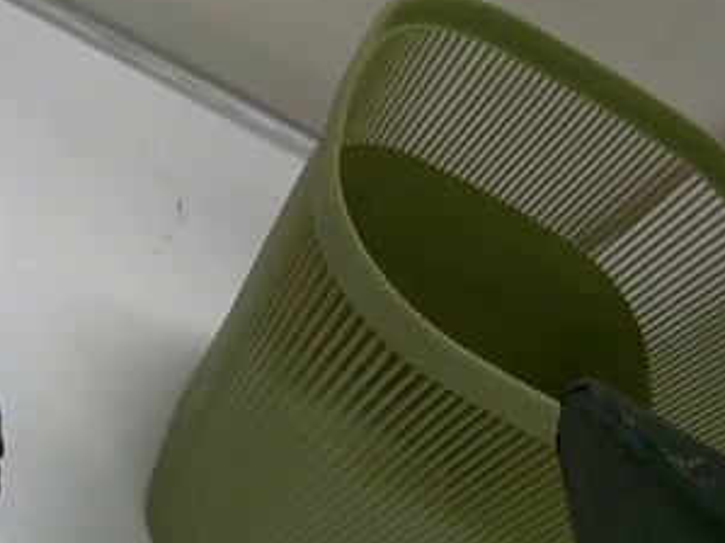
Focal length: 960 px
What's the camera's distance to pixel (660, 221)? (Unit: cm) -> 54.8 centimetres.
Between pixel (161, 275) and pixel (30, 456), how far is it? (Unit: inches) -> 6.7 inches.
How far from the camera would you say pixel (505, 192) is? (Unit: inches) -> 22.1 inches.
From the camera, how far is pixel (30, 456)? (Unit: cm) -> 54.8 centimetres.
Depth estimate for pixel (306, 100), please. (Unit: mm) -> 845 millimetres.
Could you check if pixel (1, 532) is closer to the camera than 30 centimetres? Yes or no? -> No.
